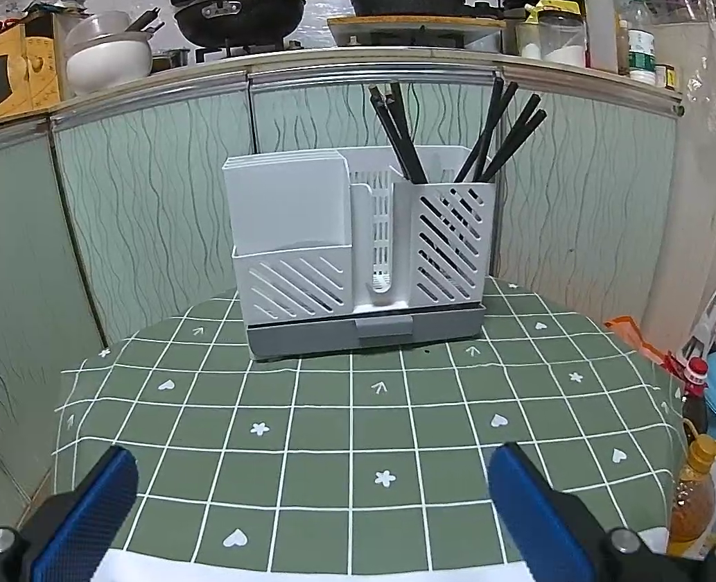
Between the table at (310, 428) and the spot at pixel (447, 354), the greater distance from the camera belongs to the spot at pixel (447, 354).
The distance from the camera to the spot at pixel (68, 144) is 27.9 in.
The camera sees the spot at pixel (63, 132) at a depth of 27.4 in.
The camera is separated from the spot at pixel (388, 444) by 11.9 in.
